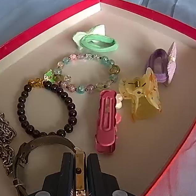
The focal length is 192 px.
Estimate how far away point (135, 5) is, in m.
0.227
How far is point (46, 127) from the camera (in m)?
0.166
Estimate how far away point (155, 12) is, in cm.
21.2
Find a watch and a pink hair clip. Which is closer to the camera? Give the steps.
Watch: pixel (80, 177), depth ≈ 11.5 cm
Pink hair clip: pixel (106, 126), depth ≈ 14.5 cm
Compare the depths: 11.5 < 14.5
Closer to the camera: watch
